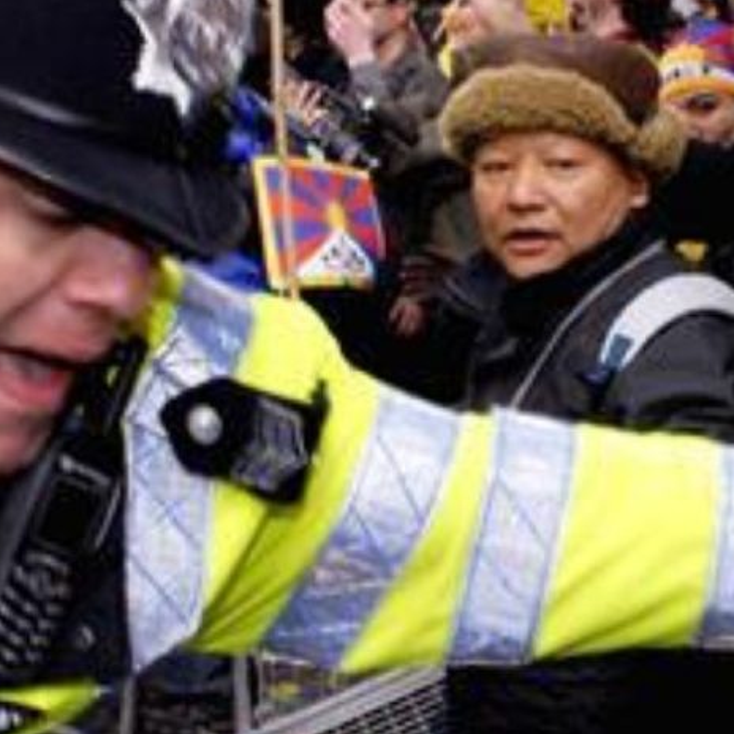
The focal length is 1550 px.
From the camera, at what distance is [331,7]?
250 inches

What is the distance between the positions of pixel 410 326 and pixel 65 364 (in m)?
3.41

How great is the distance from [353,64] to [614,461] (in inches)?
189

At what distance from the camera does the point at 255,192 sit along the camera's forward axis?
13.6 feet

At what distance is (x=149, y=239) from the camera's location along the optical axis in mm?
1304

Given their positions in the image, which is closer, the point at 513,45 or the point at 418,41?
the point at 513,45

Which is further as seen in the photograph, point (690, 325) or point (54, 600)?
point (690, 325)

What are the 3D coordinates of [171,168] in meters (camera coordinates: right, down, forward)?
(-0.16, -0.17, 1.31)

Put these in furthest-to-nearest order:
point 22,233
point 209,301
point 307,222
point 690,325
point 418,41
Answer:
1. point 418,41
2. point 307,222
3. point 690,325
4. point 209,301
5. point 22,233

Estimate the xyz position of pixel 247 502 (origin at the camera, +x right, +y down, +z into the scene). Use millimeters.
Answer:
(-109, 123, 1409)

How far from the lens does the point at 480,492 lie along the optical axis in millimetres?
1468

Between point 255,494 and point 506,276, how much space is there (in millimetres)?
1321

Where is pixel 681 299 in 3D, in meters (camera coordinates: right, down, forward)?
(0.47, -0.10, 2.30)

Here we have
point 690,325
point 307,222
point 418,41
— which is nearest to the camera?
point 690,325

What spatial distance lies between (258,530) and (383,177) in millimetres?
3738

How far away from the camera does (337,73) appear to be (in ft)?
22.1

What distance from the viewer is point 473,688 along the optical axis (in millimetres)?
2341

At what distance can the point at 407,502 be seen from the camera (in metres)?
1.46

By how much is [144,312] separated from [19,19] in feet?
0.95

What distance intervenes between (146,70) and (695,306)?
4.02ft

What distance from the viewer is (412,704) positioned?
323 cm

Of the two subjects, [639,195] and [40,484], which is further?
[639,195]

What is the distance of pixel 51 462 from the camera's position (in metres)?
1.36
